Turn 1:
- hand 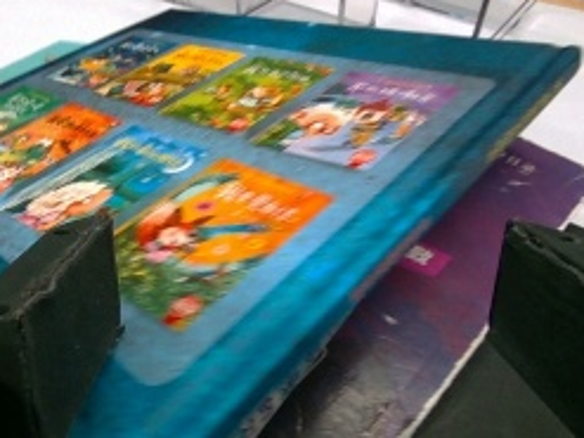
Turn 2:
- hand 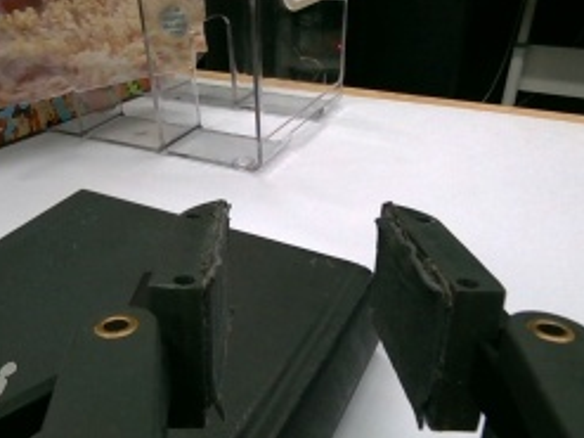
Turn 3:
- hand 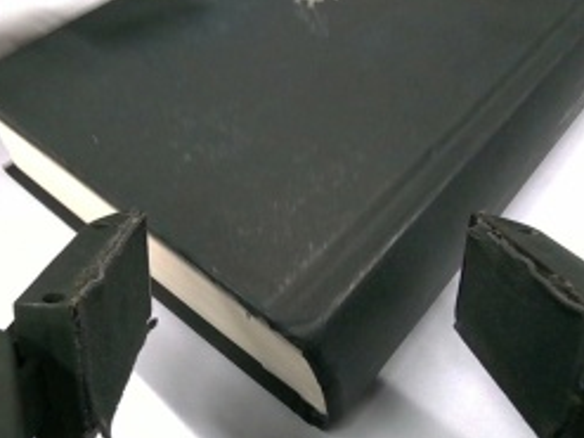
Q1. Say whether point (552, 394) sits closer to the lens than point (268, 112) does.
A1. Yes.

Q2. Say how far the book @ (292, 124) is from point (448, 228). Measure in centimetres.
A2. approx 4.8 cm

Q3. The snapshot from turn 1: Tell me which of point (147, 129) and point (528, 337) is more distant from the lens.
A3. Point (147, 129), I'd say.

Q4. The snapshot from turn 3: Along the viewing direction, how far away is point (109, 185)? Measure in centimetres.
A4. Roughly 12.8 cm from the viewpoint.

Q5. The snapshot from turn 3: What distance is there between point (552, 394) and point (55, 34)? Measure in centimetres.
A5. Roughly 18.1 cm.

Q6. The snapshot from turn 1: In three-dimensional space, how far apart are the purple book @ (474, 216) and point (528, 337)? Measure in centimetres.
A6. Looks like 8.5 cm.

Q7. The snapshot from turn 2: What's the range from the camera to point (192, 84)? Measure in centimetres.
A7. Point (192, 84) sits about 38.6 cm away.

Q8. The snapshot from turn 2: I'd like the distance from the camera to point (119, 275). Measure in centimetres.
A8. The camera is 18.6 cm from point (119, 275).

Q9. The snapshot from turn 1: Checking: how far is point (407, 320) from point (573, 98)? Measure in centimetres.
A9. Best guess: 23.3 cm.

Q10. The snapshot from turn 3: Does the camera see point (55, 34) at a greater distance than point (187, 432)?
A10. Yes.

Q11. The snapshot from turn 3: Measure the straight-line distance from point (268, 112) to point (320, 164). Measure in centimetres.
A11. I'd say 2.5 cm.

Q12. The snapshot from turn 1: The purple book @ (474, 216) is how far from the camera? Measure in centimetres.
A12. Estimated at 16.7 cm.

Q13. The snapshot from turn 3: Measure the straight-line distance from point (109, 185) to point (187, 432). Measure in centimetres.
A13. Approximately 6.5 cm.

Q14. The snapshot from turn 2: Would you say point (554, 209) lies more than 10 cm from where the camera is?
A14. Yes.

